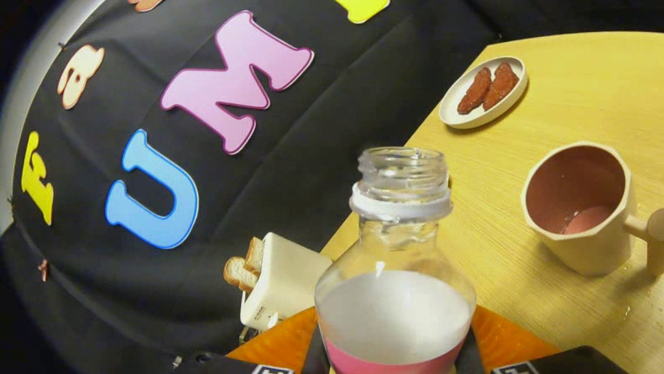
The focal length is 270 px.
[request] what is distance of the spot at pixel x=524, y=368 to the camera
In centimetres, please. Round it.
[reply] around 5 centimetres
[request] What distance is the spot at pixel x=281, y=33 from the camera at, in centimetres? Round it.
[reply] around 64 centimetres
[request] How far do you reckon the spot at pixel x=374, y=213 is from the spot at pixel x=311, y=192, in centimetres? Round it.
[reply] around 66 centimetres
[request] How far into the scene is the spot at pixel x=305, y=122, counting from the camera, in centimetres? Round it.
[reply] around 70 centimetres
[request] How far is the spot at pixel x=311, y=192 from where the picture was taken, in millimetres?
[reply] around 741 millimetres
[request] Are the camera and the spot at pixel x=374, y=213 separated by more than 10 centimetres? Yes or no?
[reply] no
